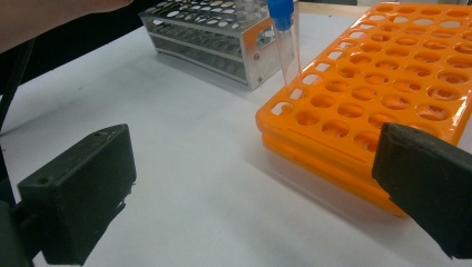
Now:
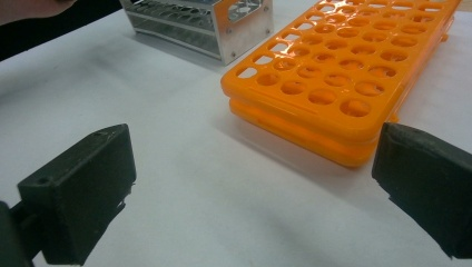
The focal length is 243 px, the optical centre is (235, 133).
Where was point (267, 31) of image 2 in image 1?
[292, 55]
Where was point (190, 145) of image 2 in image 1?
[221, 179]
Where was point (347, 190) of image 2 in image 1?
[396, 241]
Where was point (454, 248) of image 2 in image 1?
on the gripper
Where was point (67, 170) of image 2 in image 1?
on the gripper
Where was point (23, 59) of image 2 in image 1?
[50, 79]
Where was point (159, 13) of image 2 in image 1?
[183, 36]
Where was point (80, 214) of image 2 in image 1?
on the gripper
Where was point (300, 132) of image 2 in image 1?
[342, 176]
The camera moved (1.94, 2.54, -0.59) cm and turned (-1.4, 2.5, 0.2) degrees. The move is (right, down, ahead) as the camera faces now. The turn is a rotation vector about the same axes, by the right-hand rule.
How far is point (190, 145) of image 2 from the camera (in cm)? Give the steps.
In image 1: (221, 179)
Lens distortion: small
Corrected for the turn = (221, 179) rotated by (1.4, -2.5, -0.2) degrees = (211, 173)
Shift in y = 173 - 145 = 28 px
Pixels from centre = 173 - 133 = 40 px
Depth = (focal length · move down - pixels from centre · move ahead) / shift = (243 · 2.54 - 40 · (-0.59)) / 28 = (617.22 - (-23.6)) / 28 = 640.82 / 28 = 22.9 cm
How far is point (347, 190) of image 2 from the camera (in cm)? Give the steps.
In image 1: (396, 241)
Lens distortion: small
Corrected for the turn = (396, 241) rotated by (1.4, -2.5, -0.2) degrees = (380, 231)
Shift in y = 231 - 190 = 41 px
Pixels from centre = 231 - 133 = 98 px
Depth = (focal length · move down - pixels from centre · move ahead) / shift = (243 · 2.54 - 98 · (-0.59)) / 41 = (617.22 - (-57.82)) / 41 = 675.04 / 41 = 16.5 cm
